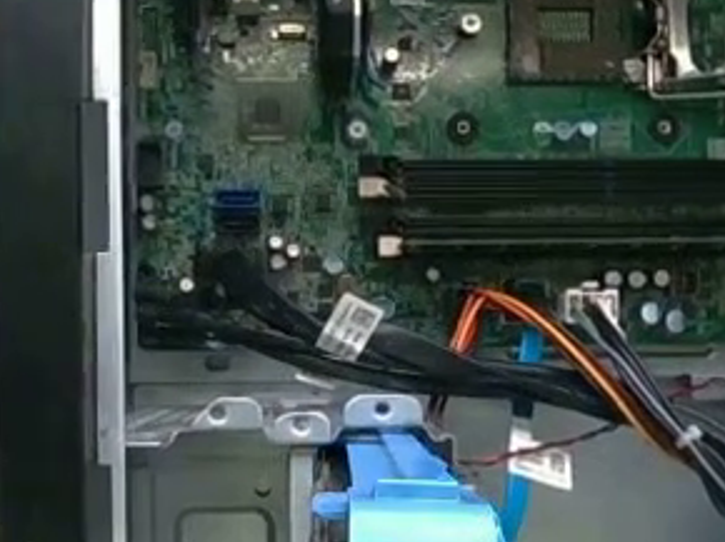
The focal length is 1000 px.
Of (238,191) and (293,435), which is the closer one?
(293,435)

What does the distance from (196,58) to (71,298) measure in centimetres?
18.3

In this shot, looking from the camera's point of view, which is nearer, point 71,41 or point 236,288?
point 71,41

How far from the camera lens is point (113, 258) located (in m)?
0.207

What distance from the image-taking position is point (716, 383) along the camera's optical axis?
37.3cm

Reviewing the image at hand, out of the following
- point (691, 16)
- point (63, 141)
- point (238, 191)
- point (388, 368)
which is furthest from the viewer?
point (691, 16)

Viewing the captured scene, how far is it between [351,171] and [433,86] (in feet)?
0.144

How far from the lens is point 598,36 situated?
37.2 centimetres

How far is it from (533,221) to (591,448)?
0.093 meters

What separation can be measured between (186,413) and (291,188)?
0.509ft

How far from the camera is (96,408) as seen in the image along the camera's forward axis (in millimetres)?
203

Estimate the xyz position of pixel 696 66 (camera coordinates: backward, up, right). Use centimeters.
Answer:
(-36.9, 7.4, 12.1)

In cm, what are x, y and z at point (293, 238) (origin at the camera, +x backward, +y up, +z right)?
(-36.0, 1.1, -2.5)

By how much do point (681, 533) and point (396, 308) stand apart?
0.468 feet

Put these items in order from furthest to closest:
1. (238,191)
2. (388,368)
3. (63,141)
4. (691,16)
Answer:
(691,16) → (238,191) → (388,368) → (63,141)

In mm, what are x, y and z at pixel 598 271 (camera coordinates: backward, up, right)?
(-362, 0, 85)

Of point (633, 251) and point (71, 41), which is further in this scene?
point (633, 251)

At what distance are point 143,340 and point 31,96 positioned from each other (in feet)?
0.539

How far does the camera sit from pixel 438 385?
0.985 ft

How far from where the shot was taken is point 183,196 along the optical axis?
14.09 inches

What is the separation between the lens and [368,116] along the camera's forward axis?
366mm

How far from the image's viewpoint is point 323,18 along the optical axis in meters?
0.300

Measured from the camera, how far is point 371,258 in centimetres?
36.1
